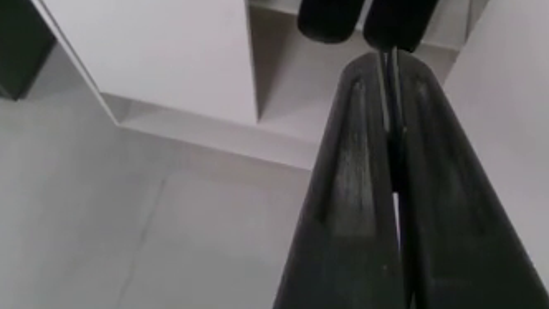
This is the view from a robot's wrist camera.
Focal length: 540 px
* **range to pixel <57, 306>:** 1.000 meters
* **pixel <315, 61> z-depth:** 0.990 meters
* **measured depth of pixel <202, 184>:** 1.068 meters
* **viewer distance to pixel <273, 119>:** 0.956 meters
* **camera depth of pixel <205, 258>:** 1.016 meters
* **distance between pixel <202, 184> and pixel <273, 119>:** 0.210 meters
* **pixel <123, 243> depth from viewpoint:** 1.037 meters
* **pixel <138, 190> distance to camera:** 1.075 meters
